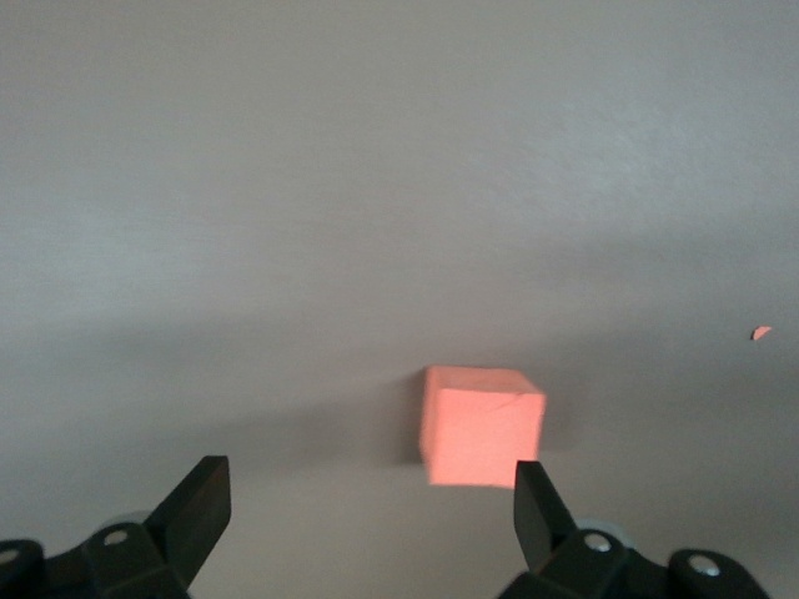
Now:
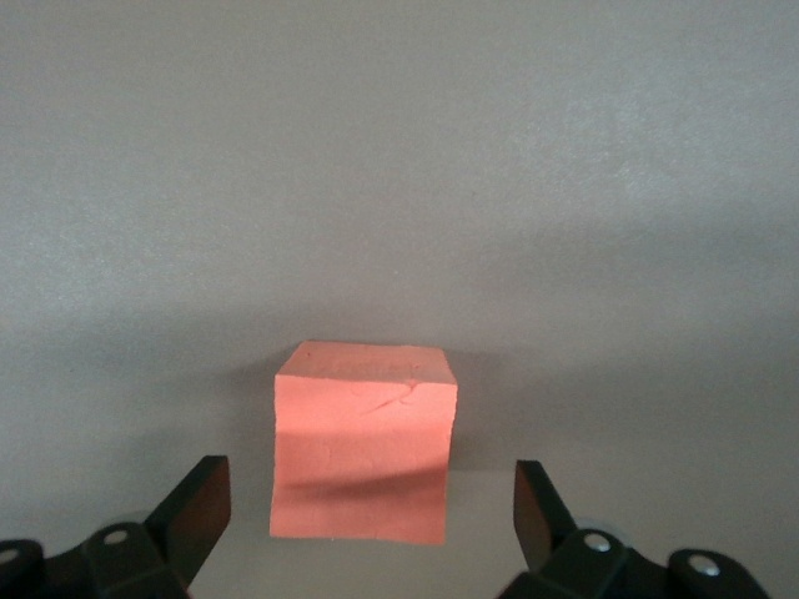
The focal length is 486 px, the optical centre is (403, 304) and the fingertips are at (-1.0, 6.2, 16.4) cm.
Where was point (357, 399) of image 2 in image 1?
[484, 403]
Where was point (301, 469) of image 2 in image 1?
[447, 448]
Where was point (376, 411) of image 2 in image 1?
[497, 410]
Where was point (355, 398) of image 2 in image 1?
[482, 402]
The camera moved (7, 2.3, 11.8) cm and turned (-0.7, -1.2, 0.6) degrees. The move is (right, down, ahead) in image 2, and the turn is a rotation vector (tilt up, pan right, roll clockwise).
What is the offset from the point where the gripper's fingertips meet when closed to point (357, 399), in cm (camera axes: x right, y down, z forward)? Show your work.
Same point in image 1: (484, 403)
Lens distortion: small
With the camera's turn undone = (484, 403) rotated by (0.7, 1.2, -0.6) degrees = (495, 396)
Disparity in x = 495 - 357 = 138 px
Pixels from centre = 495 - 403 = 92 px
Depth = (focal length * move right - pixels from centre * move ahead) / disparity = (486 * 7 - 92 * 11.8) / 138 = (3402 - 1085.6) / 138 = 2316.4 / 138 = 16.8 cm
Right of the camera = (x - centre x) * depth / focal length = (357 - 403) * 16.8 / 486 = -1.6 cm
Down from the camera = (y - centre y) * depth / focal length = (399 - 304) * 16.8 / 486 = 3.3 cm
Offset = (right, down, depth) - fingertips = (-1.6, 3.3, 16.8) - (-1.0, 6.2, 16.4) = (-0.6, -2.9, 0.4) cm
If I closed now, would that point be between the fingertips? no
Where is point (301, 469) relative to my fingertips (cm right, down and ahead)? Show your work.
Same point in image 1: (447, 448)
Lens distortion: small
With the camera's turn undone = (447, 448) rotated by (0.7, 1.2, -0.6) degrees = (459, 441)
Disparity in x = 459 - 301 = 158 px
Pixels from centre = 459 - 403 = 56 px
Depth = (focal length * move right - pixels from centre * move ahead) / disparity = (486 * 7 - 56 * 11.8) / 158 = (3402 - 660.8) / 158 = 2741.2 / 158 = 17.3 cm
Right of the camera = (x - centre x) * depth / focal length = (301 - 403) * 17.3 / 486 = -3.6 cm
Down from the camera = (y - centre y) * depth / focal length = (469 - 304) * 17.3 / 486 = 5.9 cm
Offset = (right, down, depth) - fingertips = (-3.6, 5.9, 17.3) - (-1.0, 6.2, 16.4) = (-2.6, -0.3, 0.9) cm
If I closed now, would that point be between the fingertips? maybe
